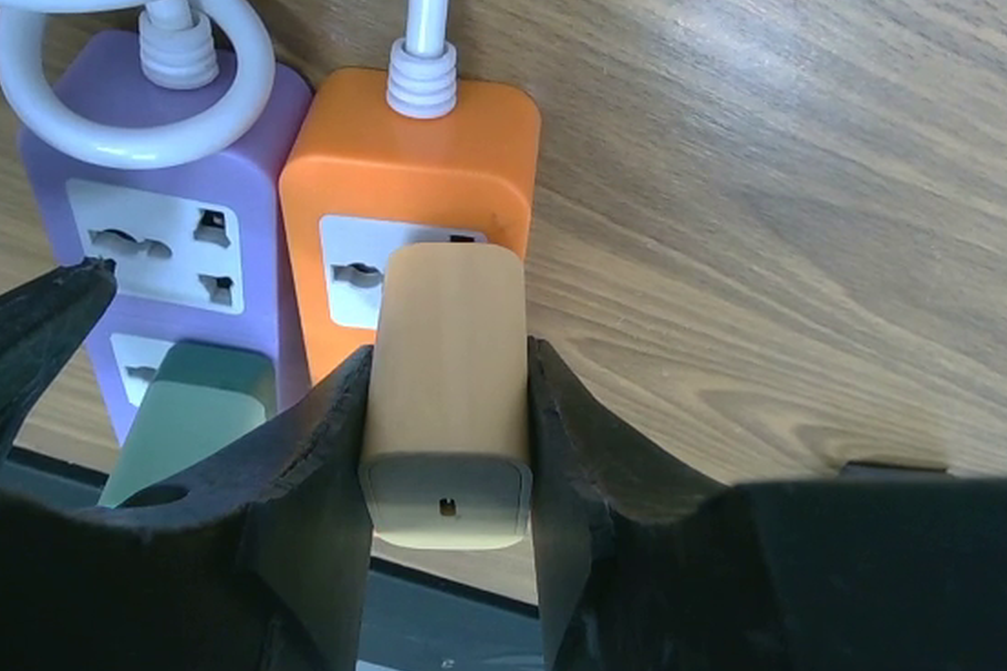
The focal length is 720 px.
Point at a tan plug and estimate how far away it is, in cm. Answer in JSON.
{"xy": [446, 476], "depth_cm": 11.4}
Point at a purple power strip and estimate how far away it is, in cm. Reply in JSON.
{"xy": [104, 88], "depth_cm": 13.9}
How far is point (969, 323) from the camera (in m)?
0.192
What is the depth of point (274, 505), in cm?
7.2
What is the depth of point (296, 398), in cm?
19.3
